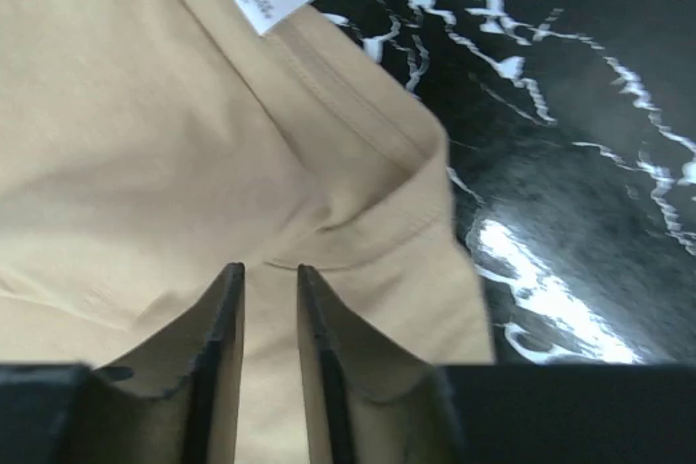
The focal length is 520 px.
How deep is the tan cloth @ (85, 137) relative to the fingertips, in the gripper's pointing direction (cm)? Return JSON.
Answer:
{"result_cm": 10}
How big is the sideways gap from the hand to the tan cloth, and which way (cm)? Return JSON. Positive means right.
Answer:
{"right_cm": -8}
